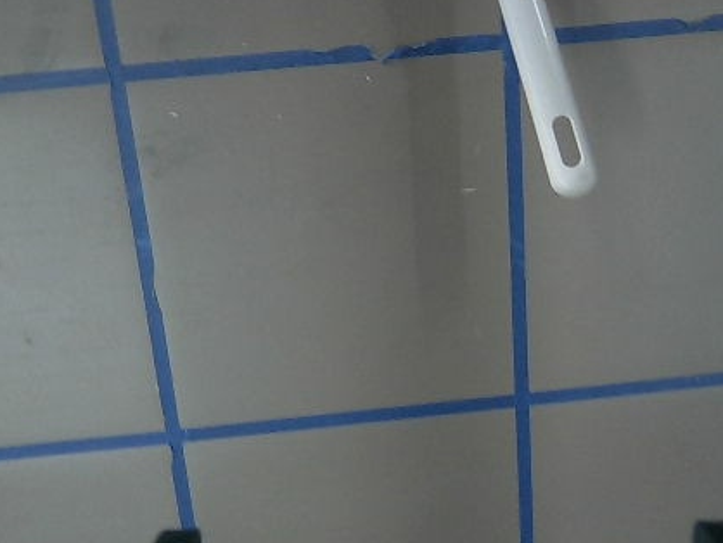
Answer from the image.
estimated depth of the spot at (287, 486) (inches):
22
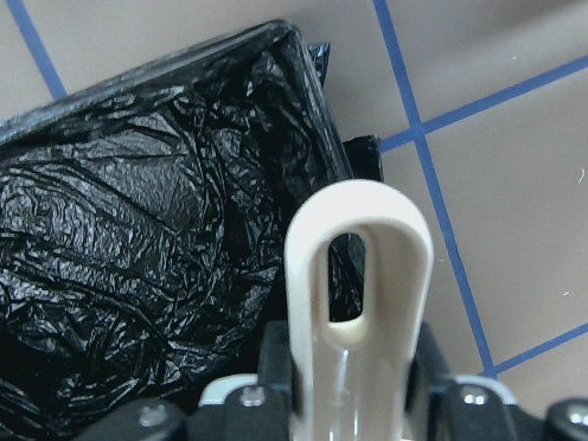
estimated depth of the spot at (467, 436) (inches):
4
